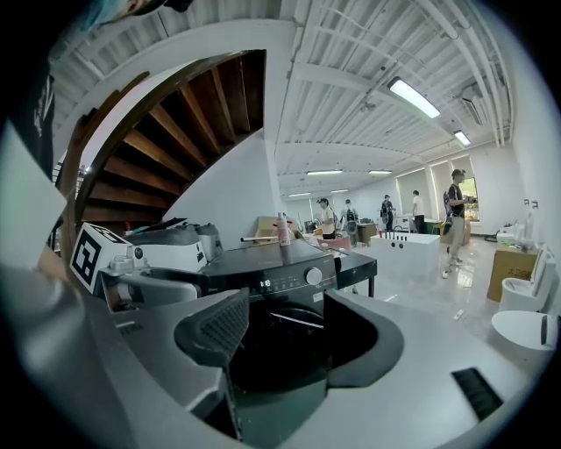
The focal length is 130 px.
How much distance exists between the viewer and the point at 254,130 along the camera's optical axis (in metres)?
1.76

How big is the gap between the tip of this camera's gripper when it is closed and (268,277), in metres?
0.38

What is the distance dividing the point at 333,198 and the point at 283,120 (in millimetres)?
4452

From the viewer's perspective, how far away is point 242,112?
1301 millimetres

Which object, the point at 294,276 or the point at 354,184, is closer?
the point at 294,276

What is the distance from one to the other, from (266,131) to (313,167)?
266.9cm

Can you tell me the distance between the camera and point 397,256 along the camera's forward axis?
2.17m

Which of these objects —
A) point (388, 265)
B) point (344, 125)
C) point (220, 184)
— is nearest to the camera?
point (220, 184)

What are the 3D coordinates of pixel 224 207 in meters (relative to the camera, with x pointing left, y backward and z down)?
(0.835, -1.803, -0.278)

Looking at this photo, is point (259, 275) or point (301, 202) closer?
point (259, 275)

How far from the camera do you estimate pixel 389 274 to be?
7.497 feet

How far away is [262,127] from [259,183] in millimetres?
924

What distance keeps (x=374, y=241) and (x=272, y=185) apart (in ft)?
9.09

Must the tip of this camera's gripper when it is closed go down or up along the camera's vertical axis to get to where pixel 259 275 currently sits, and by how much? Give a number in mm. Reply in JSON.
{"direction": "down", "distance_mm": 122}

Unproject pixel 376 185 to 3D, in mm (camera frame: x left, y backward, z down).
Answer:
(-3841, -4675, -1702)

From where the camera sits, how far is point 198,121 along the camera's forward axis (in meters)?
0.96

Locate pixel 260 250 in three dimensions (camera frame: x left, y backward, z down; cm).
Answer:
(13.9, -81.3, 14.7)

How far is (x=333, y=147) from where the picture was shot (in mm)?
2826

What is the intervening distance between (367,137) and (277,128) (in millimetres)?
2225

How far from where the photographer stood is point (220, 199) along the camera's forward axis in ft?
5.84

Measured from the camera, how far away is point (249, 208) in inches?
74.15

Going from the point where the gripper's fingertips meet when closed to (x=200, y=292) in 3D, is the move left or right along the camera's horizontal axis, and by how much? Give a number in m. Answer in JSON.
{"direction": "left", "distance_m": 0.089}

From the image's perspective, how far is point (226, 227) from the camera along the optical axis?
1824 millimetres

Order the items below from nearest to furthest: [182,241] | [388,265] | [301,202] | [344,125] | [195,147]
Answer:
[182,241] < [195,147] < [344,125] < [388,265] < [301,202]

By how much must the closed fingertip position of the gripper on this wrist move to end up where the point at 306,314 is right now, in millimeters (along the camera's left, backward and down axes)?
(-95, -338, 278)

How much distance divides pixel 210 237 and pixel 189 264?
721mm

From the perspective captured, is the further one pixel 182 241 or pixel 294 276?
pixel 182 241
